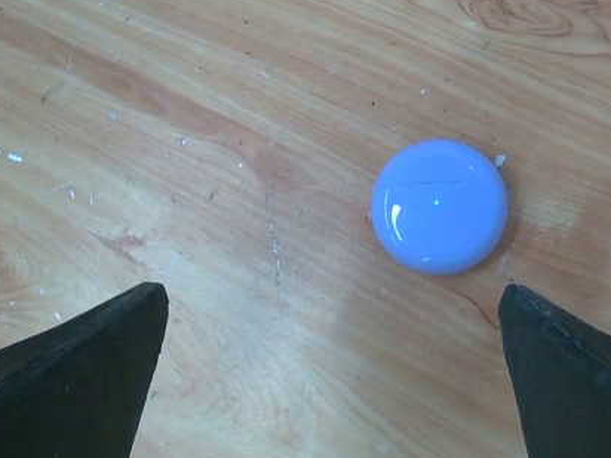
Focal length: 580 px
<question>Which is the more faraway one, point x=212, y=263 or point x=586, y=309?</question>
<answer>Of point x=212, y=263 and point x=586, y=309, the camera is farther from point x=212, y=263.</answer>
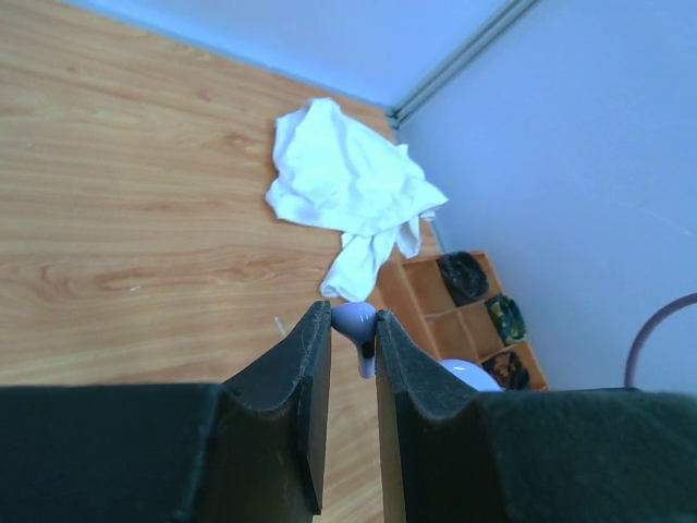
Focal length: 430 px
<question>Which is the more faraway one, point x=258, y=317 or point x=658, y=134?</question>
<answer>Of point x=258, y=317 and point x=658, y=134, the camera is farther from point x=658, y=134.</answer>
